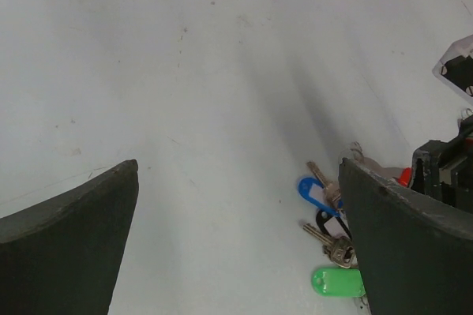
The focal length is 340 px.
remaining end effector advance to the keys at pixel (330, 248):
0.027 meters
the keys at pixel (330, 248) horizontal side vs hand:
right
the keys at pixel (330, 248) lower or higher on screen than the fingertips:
lower
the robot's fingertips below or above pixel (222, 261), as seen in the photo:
above
